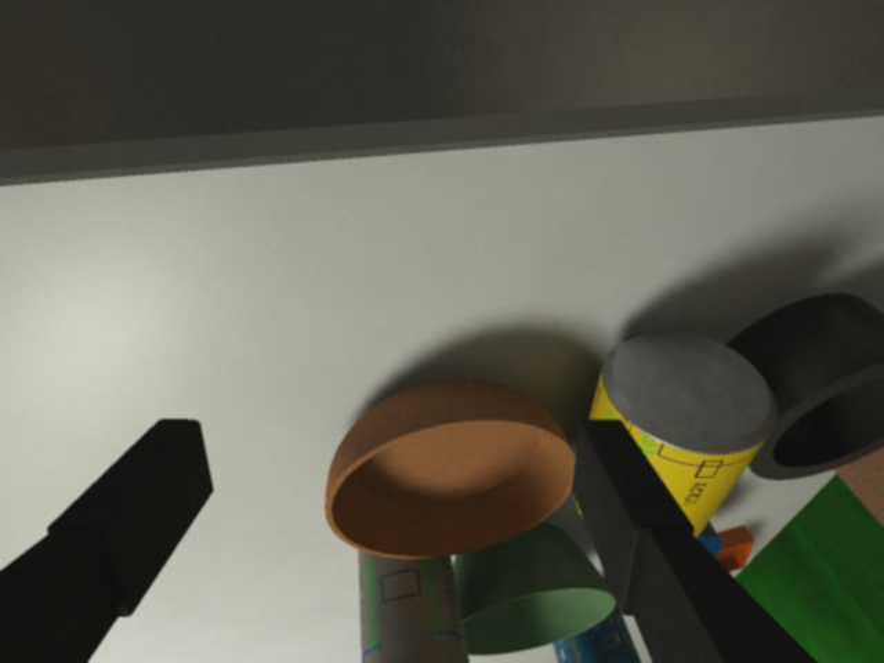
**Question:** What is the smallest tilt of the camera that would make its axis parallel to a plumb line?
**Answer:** 43 deg

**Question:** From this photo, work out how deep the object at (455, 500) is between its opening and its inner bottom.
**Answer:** 3.1 cm

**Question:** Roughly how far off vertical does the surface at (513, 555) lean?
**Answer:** 19 deg

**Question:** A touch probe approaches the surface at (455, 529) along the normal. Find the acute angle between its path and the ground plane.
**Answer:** 9 deg

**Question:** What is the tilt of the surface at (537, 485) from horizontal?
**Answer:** 77 deg

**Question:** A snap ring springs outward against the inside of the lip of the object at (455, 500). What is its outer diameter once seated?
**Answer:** 13.1 cm

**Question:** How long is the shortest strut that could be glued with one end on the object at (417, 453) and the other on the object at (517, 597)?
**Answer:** 4.1 cm

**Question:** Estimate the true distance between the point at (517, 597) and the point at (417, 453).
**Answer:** 12.8 cm

